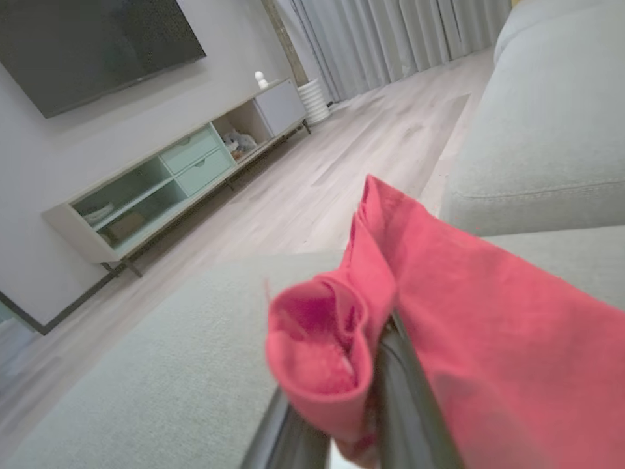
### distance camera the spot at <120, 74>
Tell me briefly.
From where the picture was taken, the spot at <120, 74> is about 82.7 inches away.

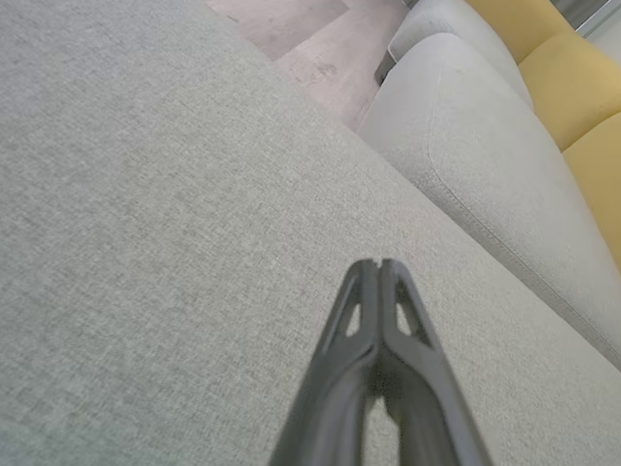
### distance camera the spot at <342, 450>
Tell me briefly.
From where the picture was taken, the spot at <342, 450> is about 2.5 inches away.

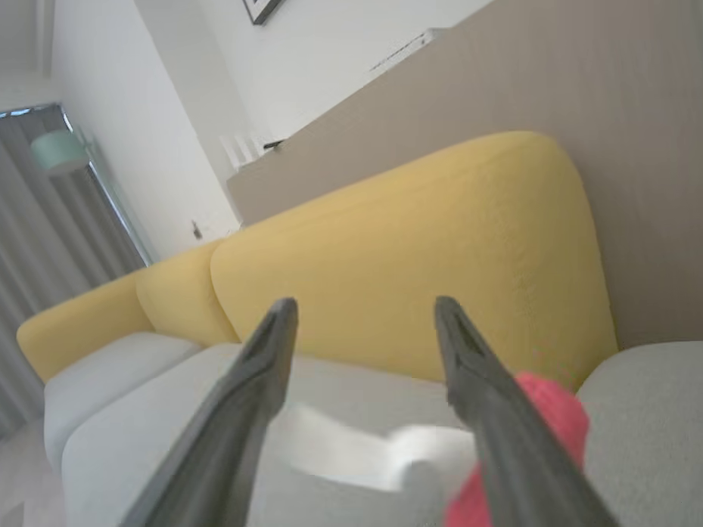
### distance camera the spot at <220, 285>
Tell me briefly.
From where the picture was taken, the spot at <220, 285> is about 49.4 inches away.

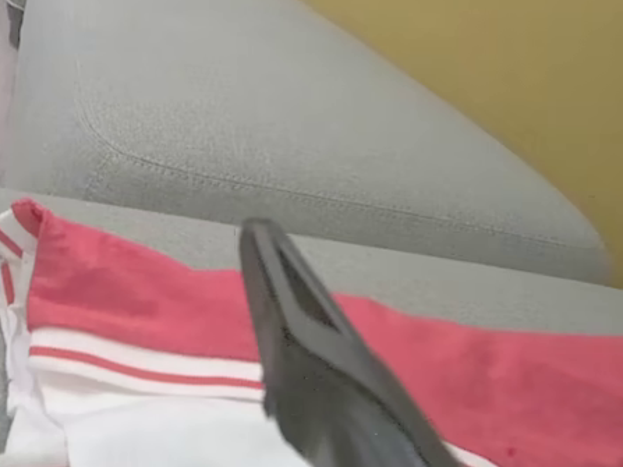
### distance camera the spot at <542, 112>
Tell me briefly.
From where the picture was taken, the spot at <542, 112> is about 36.7 inches away.

